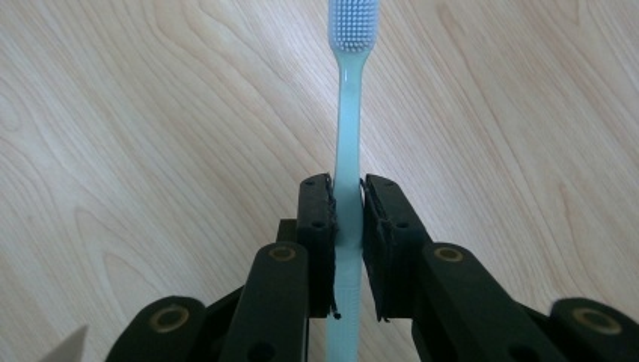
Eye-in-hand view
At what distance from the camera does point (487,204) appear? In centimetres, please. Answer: 18
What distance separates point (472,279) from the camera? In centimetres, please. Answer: 6
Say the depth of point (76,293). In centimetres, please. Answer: 17
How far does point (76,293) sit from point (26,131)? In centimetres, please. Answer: 9
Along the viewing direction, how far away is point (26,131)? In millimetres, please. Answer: 174
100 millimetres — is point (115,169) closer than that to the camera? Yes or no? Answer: No.
